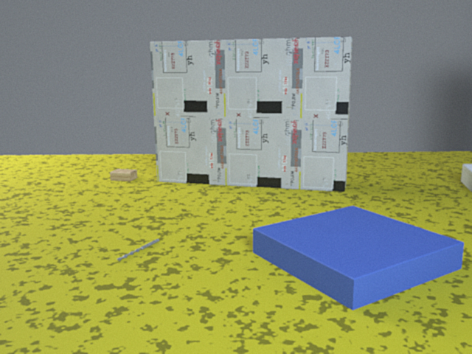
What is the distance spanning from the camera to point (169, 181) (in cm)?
70.9

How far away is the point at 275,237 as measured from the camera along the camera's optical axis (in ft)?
1.35

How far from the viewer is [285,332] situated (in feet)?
1.02

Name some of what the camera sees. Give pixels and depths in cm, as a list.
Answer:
- block [123,175]: 71.7 cm

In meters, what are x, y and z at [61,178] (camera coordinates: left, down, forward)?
(0.274, 0.002, 0.746)

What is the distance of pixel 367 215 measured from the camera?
467 mm

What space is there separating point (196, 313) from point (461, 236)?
0.29 meters

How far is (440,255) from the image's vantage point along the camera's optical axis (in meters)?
0.38

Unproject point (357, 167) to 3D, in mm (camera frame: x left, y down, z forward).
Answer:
(-202, -15, 792)

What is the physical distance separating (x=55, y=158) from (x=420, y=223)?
67.6cm

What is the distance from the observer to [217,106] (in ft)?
2.18

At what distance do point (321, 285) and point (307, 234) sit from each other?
65 millimetres

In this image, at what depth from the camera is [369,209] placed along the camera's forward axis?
56.7 centimetres

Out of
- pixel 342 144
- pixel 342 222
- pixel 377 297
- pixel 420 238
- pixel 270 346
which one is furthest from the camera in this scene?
pixel 342 144

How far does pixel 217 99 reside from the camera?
662 mm

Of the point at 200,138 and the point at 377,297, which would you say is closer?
the point at 377,297

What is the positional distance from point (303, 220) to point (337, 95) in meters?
0.23

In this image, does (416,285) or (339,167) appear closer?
(416,285)
